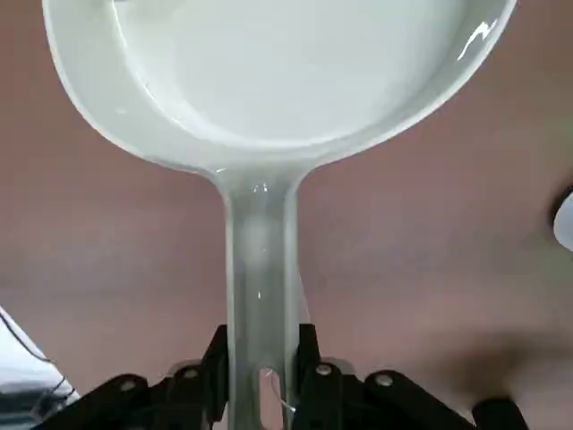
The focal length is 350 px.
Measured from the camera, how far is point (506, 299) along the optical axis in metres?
0.572

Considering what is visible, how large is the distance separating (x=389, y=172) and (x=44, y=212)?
498 millimetres

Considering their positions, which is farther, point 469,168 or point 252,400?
point 469,168

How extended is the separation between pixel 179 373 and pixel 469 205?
1.530ft

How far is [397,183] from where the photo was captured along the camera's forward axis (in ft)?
1.501

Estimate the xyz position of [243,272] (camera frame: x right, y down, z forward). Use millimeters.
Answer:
(-19, 24, 148)

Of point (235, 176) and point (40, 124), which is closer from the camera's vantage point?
point (235, 176)

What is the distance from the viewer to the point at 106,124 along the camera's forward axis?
16.7 centimetres

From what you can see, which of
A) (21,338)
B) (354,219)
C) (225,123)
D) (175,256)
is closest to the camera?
(225,123)

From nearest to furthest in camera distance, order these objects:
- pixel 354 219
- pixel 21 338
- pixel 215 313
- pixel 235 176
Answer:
pixel 235 176 → pixel 354 219 → pixel 215 313 → pixel 21 338

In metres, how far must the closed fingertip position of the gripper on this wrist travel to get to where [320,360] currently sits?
0.045

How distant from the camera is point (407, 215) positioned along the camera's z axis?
485 millimetres

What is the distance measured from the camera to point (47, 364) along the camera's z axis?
736 mm

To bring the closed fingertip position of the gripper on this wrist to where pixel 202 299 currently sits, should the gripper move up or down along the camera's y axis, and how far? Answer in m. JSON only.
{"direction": "down", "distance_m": 0.090}

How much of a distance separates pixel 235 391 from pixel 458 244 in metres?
0.469

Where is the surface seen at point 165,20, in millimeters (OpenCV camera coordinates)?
(-74, -119, 208)

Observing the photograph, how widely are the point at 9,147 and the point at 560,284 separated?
82.6cm

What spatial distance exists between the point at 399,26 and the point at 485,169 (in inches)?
12.54

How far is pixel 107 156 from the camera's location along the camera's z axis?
17.78 inches

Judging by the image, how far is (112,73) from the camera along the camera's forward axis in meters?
0.193

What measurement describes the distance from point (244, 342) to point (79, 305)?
61.2 cm

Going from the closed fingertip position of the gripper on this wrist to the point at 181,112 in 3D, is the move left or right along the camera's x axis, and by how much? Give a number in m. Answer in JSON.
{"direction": "left", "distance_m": 0.056}

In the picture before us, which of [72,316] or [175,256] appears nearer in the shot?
[175,256]

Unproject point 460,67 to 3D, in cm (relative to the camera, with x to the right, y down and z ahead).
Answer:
(7.7, -6.6, 15.3)

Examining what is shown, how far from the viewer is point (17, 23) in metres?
0.367

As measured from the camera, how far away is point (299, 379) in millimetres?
121

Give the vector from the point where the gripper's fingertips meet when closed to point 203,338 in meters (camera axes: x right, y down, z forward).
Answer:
(-0.153, 0.179, 0.509)
